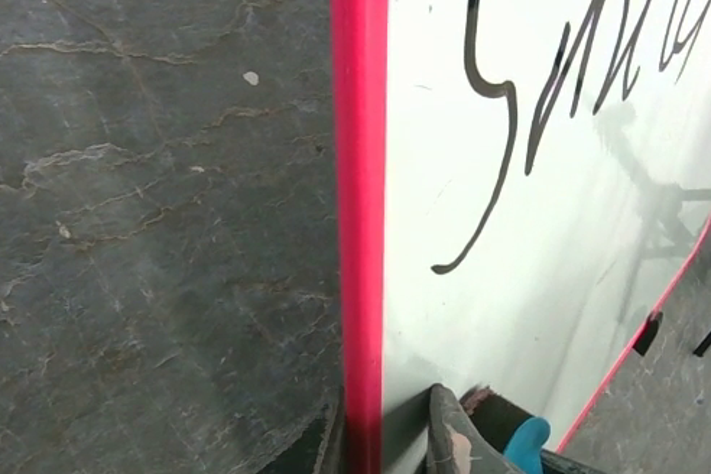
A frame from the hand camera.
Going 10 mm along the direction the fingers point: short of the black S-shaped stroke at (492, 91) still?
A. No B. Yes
B
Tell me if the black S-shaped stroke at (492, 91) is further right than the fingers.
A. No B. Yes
B
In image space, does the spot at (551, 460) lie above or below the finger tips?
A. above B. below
B
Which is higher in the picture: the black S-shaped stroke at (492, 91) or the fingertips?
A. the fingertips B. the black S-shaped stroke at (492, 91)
B
